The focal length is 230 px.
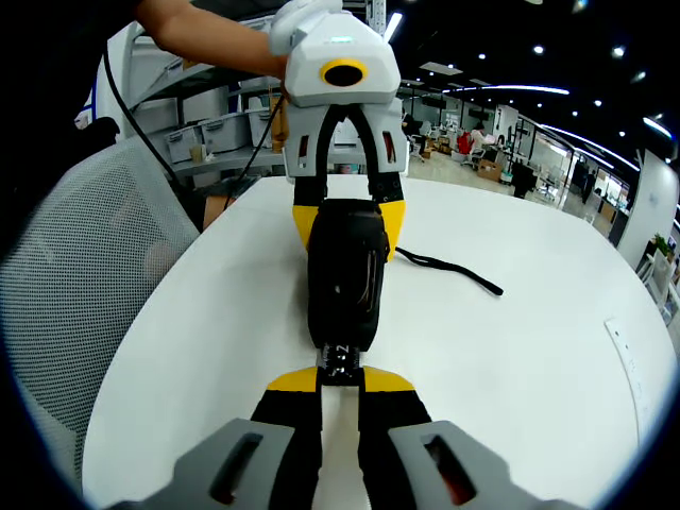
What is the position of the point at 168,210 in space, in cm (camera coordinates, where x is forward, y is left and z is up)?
(23.4, 24.3, 7.2)

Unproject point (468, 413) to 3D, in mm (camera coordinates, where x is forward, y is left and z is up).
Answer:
(104, -80, -97)

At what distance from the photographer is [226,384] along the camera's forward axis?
120 millimetres

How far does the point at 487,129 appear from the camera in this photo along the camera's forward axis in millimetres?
4265

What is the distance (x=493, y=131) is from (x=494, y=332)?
21.044 feet

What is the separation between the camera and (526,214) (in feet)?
1.267

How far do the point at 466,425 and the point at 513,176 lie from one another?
4689mm

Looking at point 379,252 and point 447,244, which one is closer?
point 379,252

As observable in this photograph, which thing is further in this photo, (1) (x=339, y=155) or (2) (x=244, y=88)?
(2) (x=244, y=88)

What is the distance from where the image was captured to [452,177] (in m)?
3.158

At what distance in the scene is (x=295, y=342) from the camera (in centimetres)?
15.2

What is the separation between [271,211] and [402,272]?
218 millimetres

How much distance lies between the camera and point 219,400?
0.110 metres

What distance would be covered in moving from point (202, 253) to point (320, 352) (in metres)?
0.197

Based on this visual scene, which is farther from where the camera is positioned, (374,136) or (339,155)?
(339,155)

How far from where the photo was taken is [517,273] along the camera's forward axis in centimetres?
21.6

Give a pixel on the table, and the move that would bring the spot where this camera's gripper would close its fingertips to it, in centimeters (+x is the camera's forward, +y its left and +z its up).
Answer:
[478, 361], offset (0.9, -9.6, -1.2)

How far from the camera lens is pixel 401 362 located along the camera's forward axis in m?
0.140

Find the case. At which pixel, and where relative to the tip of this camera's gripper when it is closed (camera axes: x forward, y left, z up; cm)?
[346,267], offset (-0.8, 0.3, 6.0)
